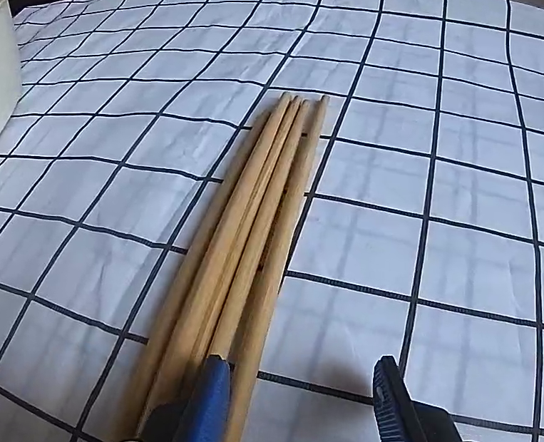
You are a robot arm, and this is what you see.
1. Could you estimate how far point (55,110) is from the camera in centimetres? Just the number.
25.6
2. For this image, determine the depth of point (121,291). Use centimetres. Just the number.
15.7
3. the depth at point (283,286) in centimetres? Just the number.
15.2
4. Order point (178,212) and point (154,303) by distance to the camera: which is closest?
point (154,303)
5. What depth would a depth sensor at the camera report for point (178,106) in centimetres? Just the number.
23.3
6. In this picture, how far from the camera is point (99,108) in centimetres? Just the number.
24.7
